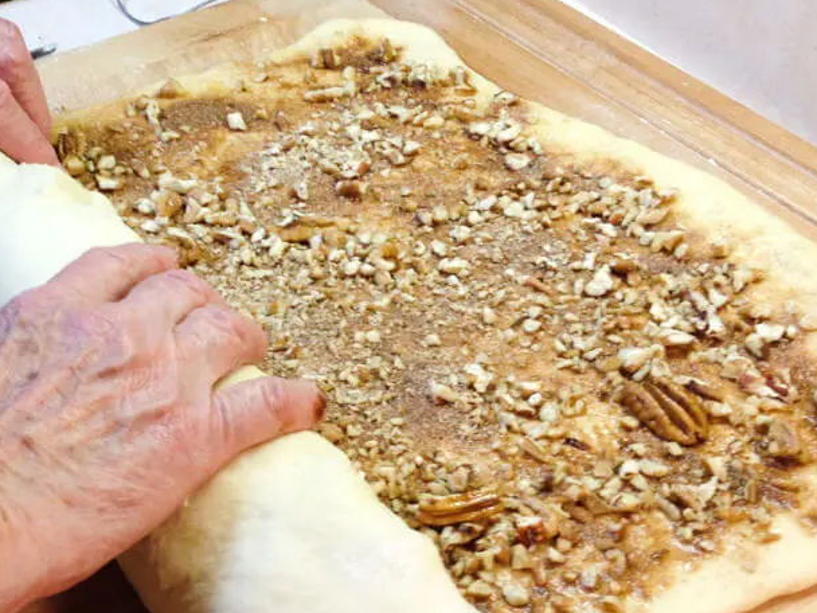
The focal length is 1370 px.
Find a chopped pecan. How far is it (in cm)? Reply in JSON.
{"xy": [668, 410], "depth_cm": 49.8}
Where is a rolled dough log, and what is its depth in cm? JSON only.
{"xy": [278, 569], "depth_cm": 40.6}
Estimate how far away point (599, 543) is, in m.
0.466
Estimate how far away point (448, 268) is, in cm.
55.5
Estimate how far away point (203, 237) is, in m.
0.565
